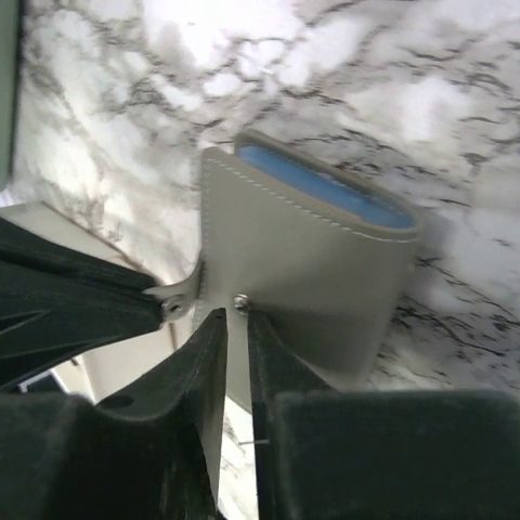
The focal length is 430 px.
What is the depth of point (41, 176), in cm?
39.3
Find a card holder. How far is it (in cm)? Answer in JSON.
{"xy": [308, 243], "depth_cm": 11.9}
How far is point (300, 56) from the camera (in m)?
0.131
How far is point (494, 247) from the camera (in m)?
0.107
